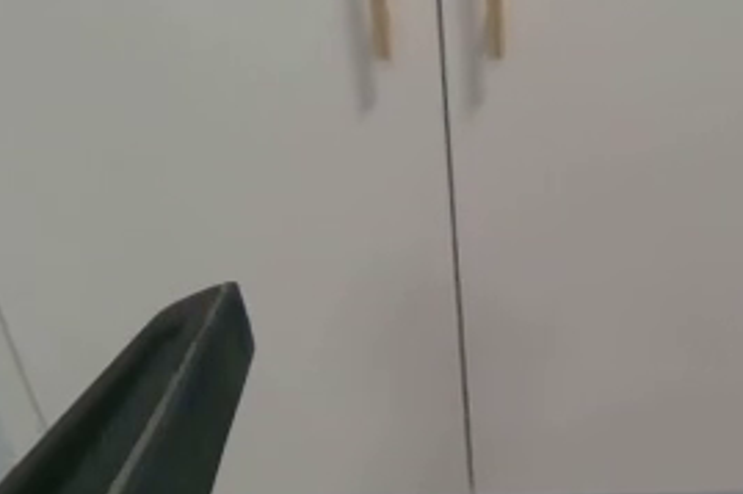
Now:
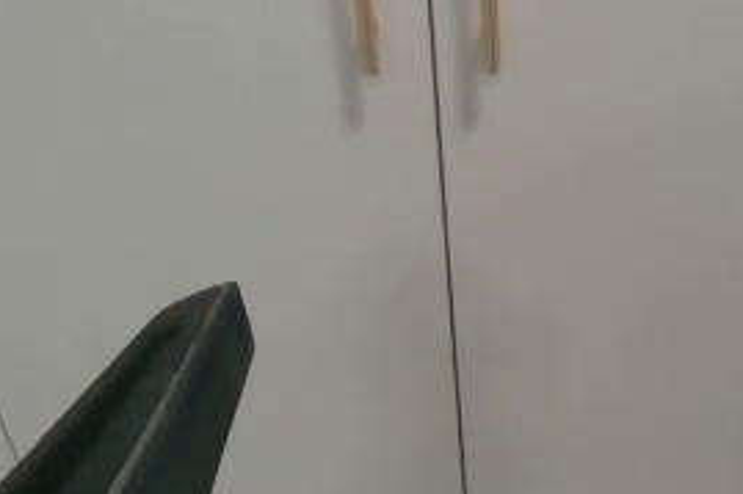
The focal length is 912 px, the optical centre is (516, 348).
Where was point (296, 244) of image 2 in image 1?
[312, 222]
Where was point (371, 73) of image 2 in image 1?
[384, 65]
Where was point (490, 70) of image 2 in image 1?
[494, 58]
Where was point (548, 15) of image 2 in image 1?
[548, 5]
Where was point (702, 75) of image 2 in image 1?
[693, 62]
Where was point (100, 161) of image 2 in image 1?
[129, 144]
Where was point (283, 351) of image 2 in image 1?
[298, 326]
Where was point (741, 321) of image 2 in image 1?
[732, 297]
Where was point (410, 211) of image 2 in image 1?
[419, 191]
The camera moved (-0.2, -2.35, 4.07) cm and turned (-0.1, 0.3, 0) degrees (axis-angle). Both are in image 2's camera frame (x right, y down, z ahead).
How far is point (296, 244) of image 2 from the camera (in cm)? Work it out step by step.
Same point in image 1: (312, 222)
Lens distortion: small
With the camera's turn undone = (312, 222) rotated by (0.1, -0.3, 0) degrees = (307, 220)
Disparity in y = 220 - 244 = -24 px
Pixels from centre = 220 - 348 = -128 px
Depth = (focal length * move down - pixels from centre * move ahead) / disparity = (912 * (-2.35) - (-128) * 4.07) / (-24) = (-2143.2 - (-520.96)) / (-24) = -1622.24 / (-24) = 67.6 cm
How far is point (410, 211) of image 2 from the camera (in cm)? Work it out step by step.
Same point in image 1: (419, 191)
Lens distortion: small
With the camera's turn undone = (419, 191) rotated by (0.1, -0.3, 0) degrees = (414, 189)
Disparity in y = 189 - 211 = -22 px
Pixels from centre = 189 - 348 = -159 px
Depth = (focal length * move down - pixels from centre * move ahead) / disparity = (912 * (-2.35) - (-159) * 4.07) / (-22) = (-2143.2 - (-647.13)) / (-22) = -1496.07 / (-22) = 68.0 cm
